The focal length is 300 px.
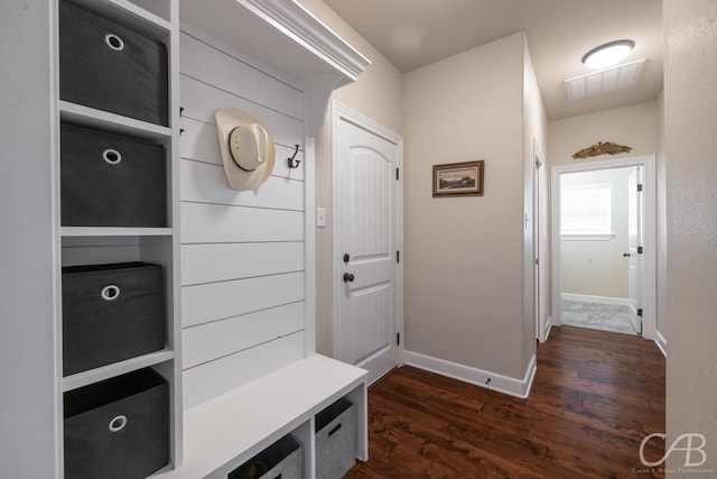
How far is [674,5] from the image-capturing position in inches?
40.8

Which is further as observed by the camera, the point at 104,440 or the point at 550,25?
the point at 550,25

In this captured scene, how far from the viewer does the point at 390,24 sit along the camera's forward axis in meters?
2.07

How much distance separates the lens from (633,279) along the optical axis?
12.7 ft

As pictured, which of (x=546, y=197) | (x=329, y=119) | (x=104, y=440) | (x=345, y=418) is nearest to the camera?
(x=104, y=440)

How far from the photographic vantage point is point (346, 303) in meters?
2.09

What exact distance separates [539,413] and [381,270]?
4.68ft

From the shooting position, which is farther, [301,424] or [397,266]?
[397,266]

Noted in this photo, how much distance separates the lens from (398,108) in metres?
2.68

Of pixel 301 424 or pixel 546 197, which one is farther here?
pixel 546 197

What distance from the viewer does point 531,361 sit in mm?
2520

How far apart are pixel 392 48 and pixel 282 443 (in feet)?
8.77

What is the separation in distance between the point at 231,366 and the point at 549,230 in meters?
4.02

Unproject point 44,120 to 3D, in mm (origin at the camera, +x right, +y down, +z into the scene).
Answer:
(-671, -253, 645)

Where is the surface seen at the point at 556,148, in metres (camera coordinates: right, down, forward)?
(2.54, -1.17, 3.88)

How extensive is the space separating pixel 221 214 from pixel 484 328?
2.06 meters

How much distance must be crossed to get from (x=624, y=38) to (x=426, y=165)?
1.71m

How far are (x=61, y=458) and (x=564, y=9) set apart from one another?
311 centimetres

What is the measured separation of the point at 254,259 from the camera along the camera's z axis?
4.76ft

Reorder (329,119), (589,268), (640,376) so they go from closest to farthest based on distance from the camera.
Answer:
(329,119) → (640,376) → (589,268)

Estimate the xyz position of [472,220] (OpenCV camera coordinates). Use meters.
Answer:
(0.91, -0.15, 2.41)

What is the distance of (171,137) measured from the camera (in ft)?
2.84

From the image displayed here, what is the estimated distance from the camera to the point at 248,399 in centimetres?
129
